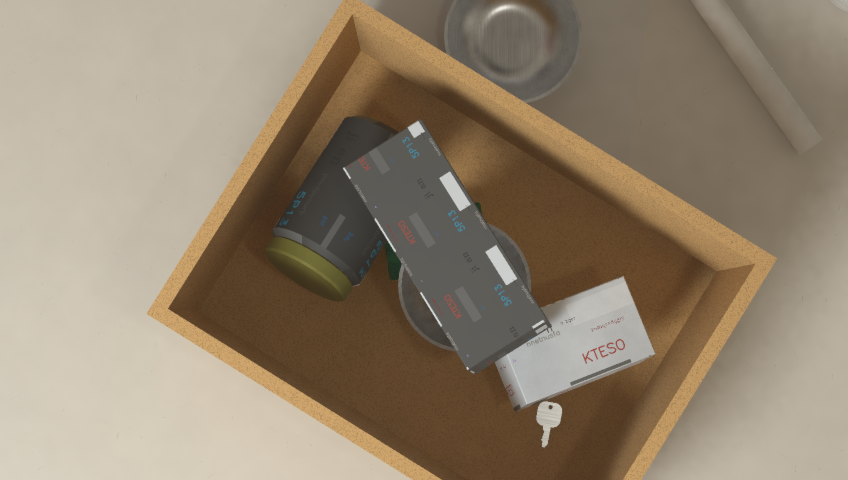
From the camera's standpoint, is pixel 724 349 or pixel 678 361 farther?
pixel 724 349

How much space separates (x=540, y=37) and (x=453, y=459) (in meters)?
0.386

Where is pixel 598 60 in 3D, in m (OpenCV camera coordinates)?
(0.157, -0.162, 1.857)

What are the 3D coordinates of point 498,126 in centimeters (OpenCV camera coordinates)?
(6.4, -9.8, 178.1)

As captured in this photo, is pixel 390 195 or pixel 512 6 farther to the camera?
pixel 512 6

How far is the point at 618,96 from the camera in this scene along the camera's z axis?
185.6 cm

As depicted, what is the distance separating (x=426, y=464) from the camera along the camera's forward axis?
1692mm

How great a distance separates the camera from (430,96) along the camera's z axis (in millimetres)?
1853

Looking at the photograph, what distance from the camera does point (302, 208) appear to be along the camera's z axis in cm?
174.0

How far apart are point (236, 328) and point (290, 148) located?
0.178 m

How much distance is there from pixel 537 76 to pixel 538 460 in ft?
1.126

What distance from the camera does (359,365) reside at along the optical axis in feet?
6.046

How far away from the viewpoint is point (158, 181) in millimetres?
1853

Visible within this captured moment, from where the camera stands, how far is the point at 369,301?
6.055ft

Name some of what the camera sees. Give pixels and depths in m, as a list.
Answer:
- key (548, 418): 1.838 m
- bowl (516, 42): 1.854 m

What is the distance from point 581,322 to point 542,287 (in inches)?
5.40

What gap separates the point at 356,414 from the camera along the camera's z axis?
5.834ft
